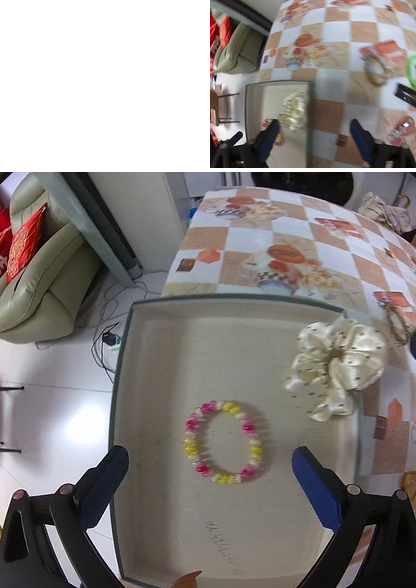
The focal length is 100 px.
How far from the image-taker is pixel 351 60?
19.4 centimetres

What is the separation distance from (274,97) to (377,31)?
0.295 meters

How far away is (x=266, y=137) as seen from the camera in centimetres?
7.4

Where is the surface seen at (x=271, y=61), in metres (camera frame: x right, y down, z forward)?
(-0.122, -0.069, 0.285)

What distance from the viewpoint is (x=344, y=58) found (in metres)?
0.201

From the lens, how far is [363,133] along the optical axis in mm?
78

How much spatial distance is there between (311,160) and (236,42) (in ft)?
3.039

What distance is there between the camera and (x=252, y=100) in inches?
11.17

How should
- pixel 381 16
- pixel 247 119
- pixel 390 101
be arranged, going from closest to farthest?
pixel 390 101
pixel 381 16
pixel 247 119

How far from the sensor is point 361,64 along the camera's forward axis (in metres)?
0.185

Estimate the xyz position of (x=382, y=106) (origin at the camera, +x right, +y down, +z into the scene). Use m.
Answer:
(0.127, 0.039, 0.157)

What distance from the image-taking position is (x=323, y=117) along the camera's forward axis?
0.200 metres

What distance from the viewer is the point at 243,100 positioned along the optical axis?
1.237 meters

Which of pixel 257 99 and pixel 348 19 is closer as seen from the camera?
pixel 348 19

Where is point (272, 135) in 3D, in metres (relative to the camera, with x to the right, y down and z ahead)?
(-0.039, 0.048, 0.085)

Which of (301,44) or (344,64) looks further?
(301,44)

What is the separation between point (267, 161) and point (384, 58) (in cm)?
41.3

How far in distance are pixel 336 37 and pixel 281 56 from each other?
0.152m

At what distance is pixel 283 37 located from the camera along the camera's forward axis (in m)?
0.282

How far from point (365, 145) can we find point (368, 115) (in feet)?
0.380

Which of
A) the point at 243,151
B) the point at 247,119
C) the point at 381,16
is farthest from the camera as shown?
the point at 247,119

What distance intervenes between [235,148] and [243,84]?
5.153 ft

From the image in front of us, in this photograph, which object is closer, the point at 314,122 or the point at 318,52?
the point at 314,122
